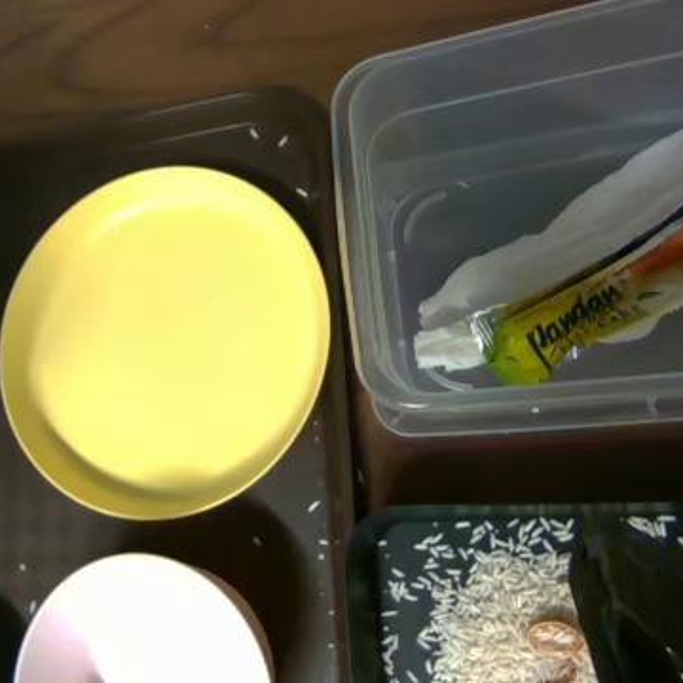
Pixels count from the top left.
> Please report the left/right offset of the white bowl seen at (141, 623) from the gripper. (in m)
left: 0.060 meters
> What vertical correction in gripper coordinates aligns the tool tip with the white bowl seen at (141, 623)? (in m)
down: 0.184 meters
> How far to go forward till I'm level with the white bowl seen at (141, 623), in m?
roughly 0.147 meters
